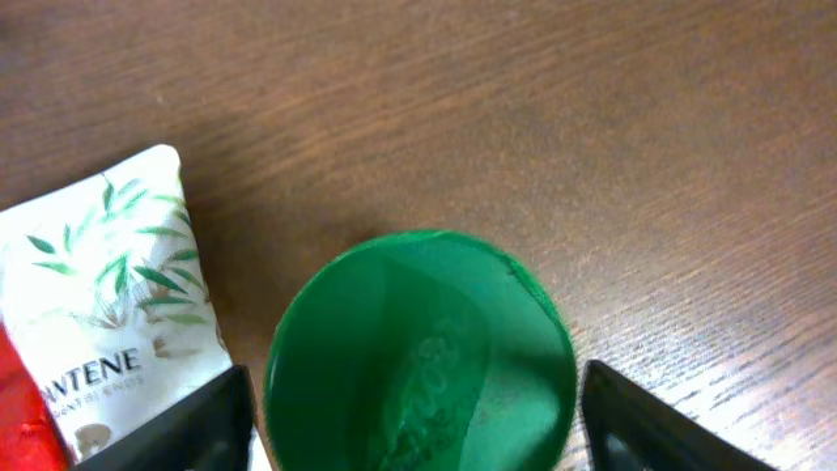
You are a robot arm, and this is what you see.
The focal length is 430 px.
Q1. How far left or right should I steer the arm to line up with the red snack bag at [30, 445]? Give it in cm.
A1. Left: 12.7 cm.

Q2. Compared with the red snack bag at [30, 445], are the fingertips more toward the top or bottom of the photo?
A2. Top.

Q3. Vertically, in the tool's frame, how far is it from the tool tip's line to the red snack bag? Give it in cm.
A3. Down: 5.0 cm.

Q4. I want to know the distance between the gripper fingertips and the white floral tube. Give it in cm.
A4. 9.6 cm.

